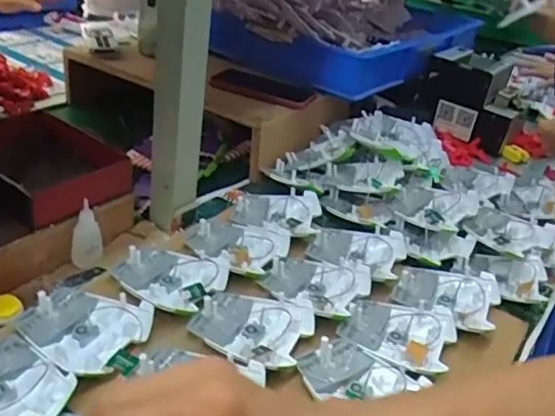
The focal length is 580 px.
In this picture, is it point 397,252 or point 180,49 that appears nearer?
point 180,49

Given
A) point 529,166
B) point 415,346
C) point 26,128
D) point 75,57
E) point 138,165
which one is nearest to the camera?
point 415,346

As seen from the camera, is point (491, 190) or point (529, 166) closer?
point (491, 190)

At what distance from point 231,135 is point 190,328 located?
47.2 centimetres

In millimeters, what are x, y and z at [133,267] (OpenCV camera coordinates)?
(-155, 64, 625)

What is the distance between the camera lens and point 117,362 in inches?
19.91

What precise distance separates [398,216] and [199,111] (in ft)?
1.04

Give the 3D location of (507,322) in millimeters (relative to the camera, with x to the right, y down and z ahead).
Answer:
(260, 129, 661)

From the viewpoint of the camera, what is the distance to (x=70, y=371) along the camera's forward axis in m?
0.48

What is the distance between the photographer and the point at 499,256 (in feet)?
2.47

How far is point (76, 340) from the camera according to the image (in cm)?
53.1

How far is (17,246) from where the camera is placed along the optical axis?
0.57 meters

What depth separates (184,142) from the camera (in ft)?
2.16

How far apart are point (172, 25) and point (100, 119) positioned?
1.281 ft

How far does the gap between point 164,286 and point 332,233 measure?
0.24 meters

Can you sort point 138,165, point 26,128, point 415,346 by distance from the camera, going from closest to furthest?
point 415,346
point 26,128
point 138,165

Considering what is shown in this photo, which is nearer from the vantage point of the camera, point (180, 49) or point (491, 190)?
point (180, 49)

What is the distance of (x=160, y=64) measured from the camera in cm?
63.4

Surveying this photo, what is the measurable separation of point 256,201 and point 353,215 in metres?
0.13

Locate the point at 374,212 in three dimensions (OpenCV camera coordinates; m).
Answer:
(0.135, 0.006, 0.807)

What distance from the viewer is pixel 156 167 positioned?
2.254ft

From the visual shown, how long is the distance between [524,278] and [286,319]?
12.89 inches

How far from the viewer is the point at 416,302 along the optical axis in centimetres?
64.0
